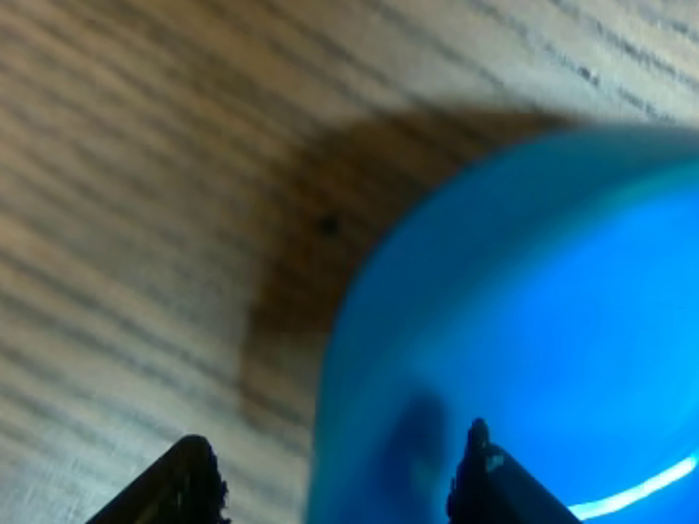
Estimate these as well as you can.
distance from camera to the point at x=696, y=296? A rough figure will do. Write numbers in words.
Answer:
One hundred four millimetres
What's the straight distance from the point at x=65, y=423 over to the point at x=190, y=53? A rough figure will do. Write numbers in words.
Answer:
Sixty-seven millimetres
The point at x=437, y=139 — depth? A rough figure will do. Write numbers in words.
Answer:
One hundred two millimetres
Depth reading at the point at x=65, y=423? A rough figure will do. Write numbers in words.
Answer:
One hundred twelve millimetres
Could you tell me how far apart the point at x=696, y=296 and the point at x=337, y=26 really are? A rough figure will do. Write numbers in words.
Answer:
Seventy-two millimetres
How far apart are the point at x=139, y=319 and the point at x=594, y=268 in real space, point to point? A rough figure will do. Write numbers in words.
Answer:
Seventy-five millimetres
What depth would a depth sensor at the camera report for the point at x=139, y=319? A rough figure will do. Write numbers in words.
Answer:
One hundred eight millimetres
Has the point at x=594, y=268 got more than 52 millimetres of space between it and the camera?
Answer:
Yes
